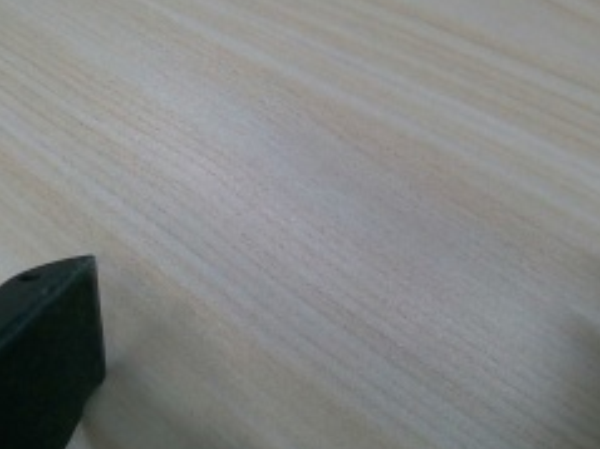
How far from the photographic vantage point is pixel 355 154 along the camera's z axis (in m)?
0.121

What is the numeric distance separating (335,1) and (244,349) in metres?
0.095

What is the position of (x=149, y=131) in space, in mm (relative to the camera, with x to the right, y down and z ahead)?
(-34, -21, 124)

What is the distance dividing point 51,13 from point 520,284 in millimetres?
132

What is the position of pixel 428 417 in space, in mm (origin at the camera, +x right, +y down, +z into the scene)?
(22, 34, 94)

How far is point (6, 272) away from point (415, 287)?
8.1 centimetres

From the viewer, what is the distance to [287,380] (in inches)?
3.85

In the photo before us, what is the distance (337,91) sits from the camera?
0.129 m

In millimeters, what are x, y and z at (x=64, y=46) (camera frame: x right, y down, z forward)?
(-59, -44, 137)

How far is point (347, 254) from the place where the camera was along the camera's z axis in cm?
10.9

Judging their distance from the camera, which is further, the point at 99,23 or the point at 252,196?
the point at 99,23

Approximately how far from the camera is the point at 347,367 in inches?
3.87

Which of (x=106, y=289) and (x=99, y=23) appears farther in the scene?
(x=99, y=23)

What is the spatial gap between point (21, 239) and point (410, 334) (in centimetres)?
8.0

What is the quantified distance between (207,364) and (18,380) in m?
0.042

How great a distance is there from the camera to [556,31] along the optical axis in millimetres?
138

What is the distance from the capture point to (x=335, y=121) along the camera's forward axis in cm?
12.5

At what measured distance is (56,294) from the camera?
6.9 centimetres

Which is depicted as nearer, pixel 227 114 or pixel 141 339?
pixel 141 339

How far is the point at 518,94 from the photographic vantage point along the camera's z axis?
0.128 meters
